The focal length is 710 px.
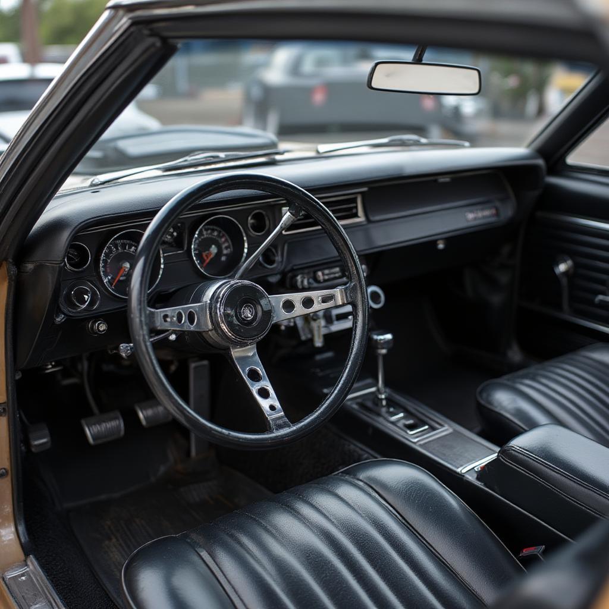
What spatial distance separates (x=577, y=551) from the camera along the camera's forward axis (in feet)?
2.65

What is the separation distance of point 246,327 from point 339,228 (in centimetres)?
36

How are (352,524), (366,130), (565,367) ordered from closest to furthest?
(352,524) < (565,367) < (366,130)

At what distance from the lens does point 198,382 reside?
282 centimetres

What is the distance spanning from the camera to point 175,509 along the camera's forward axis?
2.73m

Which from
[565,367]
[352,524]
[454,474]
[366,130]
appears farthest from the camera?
[366,130]

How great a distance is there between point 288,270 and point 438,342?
62.4 inches

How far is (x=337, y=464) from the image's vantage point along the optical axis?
8.53ft

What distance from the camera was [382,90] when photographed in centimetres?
204

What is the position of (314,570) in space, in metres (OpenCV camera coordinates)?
(0.02, 0.58, 1.55)

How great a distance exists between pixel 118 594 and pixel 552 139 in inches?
103

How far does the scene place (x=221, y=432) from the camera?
156 cm

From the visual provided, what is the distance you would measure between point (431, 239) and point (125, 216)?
1389 millimetres

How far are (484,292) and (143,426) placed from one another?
70.5 inches

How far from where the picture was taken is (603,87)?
2.86m

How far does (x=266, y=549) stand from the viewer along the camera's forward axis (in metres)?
1.61

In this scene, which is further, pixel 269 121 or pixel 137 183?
pixel 269 121

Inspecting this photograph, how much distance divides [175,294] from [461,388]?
190 centimetres

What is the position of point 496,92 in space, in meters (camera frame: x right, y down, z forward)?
(2.30, -2.55, 8.50)

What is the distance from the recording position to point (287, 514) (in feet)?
5.68

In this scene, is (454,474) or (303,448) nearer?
(454,474)

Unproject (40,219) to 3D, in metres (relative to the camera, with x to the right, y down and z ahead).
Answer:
(-0.70, -0.22, 1.87)

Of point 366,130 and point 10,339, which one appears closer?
point 10,339
